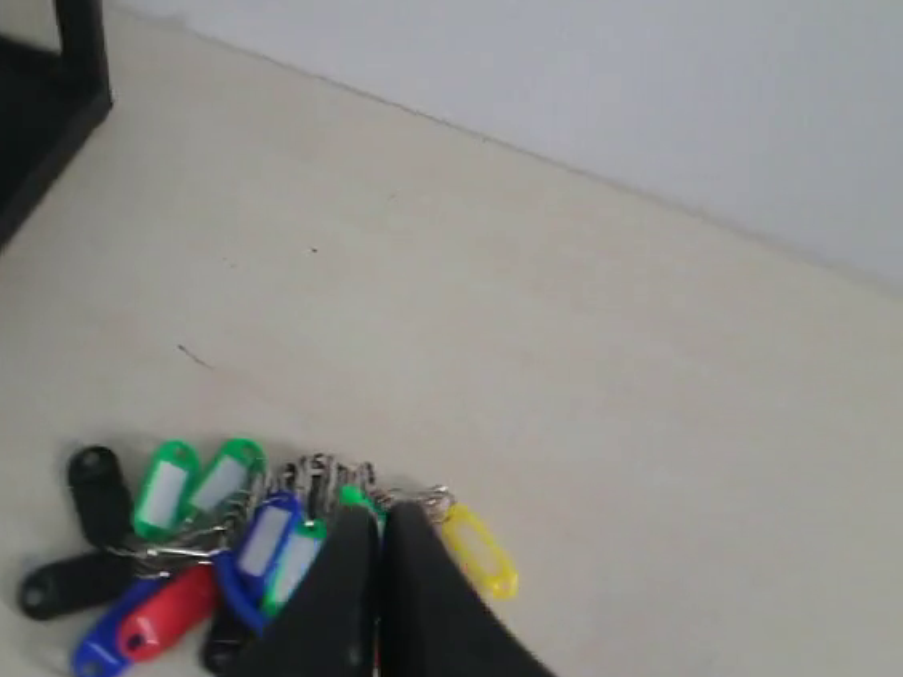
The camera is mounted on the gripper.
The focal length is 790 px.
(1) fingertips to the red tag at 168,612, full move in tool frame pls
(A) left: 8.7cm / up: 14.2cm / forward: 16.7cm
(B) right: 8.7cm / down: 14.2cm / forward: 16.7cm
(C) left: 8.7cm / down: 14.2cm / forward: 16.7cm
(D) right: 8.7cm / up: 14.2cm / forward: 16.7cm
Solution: (C) left: 8.7cm / down: 14.2cm / forward: 16.7cm
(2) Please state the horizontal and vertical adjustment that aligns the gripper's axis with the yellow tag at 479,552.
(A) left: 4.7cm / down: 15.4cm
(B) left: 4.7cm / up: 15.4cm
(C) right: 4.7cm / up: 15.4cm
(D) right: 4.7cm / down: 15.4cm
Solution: (D) right: 4.7cm / down: 15.4cm
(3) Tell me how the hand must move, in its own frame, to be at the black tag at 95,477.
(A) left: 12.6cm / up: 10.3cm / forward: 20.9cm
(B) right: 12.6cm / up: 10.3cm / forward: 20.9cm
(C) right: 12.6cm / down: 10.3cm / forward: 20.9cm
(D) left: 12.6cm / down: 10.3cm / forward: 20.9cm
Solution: (D) left: 12.6cm / down: 10.3cm / forward: 20.9cm
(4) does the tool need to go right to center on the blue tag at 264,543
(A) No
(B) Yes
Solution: (A) No
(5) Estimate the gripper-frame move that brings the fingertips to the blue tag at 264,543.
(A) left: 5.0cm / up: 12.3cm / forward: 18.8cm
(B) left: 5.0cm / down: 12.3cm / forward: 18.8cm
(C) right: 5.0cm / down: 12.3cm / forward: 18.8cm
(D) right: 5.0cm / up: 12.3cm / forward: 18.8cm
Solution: (B) left: 5.0cm / down: 12.3cm / forward: 18.8cm
